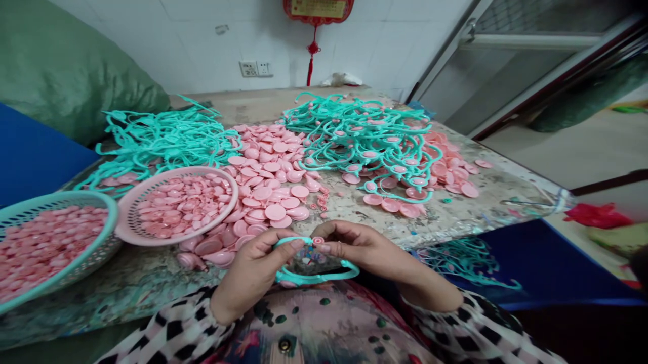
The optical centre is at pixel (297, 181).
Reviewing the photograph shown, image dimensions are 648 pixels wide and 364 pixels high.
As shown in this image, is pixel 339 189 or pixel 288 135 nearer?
pixel 339 189

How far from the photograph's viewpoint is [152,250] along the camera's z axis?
33.1cm

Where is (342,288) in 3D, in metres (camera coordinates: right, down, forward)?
(0.077, 0.244, 0.273)

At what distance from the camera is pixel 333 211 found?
0.386 meters

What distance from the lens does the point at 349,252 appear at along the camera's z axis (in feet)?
0.615

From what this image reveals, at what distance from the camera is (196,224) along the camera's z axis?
30.4 cm

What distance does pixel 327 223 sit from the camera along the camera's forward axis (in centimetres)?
21.7

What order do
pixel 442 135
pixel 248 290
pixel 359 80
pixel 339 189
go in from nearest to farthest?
1. pixel 248 290
2. pixel 339 189
3. pixel 442 135
4. pixel 359 80

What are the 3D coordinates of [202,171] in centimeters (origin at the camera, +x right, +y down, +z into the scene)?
(-22.3, -3.0, 37.6)

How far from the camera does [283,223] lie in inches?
13.43

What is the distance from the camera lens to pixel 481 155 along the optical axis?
0.562 metres

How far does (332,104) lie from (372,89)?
25.11 inches

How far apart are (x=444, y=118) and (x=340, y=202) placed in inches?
78.16

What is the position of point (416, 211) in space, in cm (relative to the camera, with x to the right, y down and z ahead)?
(27.9, 9.7, 37.4)

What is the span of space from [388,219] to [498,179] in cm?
42.2

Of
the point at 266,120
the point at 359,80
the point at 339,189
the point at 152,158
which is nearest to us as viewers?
the point at 339,189

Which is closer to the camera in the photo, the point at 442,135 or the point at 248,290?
the point at 248,290

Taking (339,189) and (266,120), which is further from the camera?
(266,120)

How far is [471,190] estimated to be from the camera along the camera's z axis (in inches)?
17.11

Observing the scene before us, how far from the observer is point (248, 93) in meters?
0.990

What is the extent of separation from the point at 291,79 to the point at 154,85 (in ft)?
2.383

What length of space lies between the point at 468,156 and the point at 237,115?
935 millimetres

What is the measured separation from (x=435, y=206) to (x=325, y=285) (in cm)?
35.8
